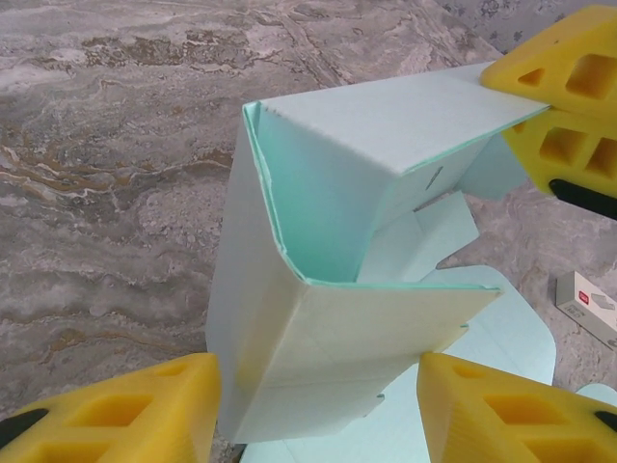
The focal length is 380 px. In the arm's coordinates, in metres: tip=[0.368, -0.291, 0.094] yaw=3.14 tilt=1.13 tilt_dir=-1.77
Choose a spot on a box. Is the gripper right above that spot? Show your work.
Box: at (337, 193)
Going straight down, the gripper lands at: (318, 374)
Error right in the image ≈ -0.013 m, after correcting for the viewing angle (in raw pixels, the point is right of the landing spot)
Error up in the image ≈ 0.020 m
Image right, in the arm's axes = (cos(yaw), sin(yaw)) = (cos(3.14), sin(3.14)) = (-1.000, 0.002)
Image up, in the arm's axes = (-sin(yaw), cos(yaw)) = (-0.002, -1.000)
Move = error right × image right + error up × image up = -0.013 × (-1.000, 0.002) + 0.020 × (-0.002, -1.000) = (0.013, -0.020) m
Target = tip + move = (0.368, -0.291) + (0.013, -0.020) = (0.381, -0.311) m
Distance to move = √(0.013² + (-0.020)²) = 0.024 m
Lined up (within 0.02 m)? 0.024 ≥ 0.02, so no
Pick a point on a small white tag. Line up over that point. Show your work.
Small white tag: at (588, 304)
Going straight down, the gripper lands at: (318, 374)
Error right in the image ≈ 0.234 m
Error up in the image ≈ 0.092 m
Image right, in the arm's axes = (cos(yaw), sin(yaw)) = (cos(3.14), sin(3.14)) = (-1.000, 0.002)
Image up, in the arm's axes = (-sin(yaw), cos(yaw)) = (-0.002, -1.000)
Move = error right × image right + error up × image up = 0.234 × (-1.000, 0.002) + 0.092 × (-0.002, -1.000) = (-0.234, -0.092) m
Target = tip + move = (0.368, -0.291) + (-0.234, -0.092) = (0.134, -0.383) m
Distance to move = √((-0.234)² + (-0.092)²) = 0.251 m
Lined up before the move (within 0.02 m)? 0.251 ≥ 0.02, so no
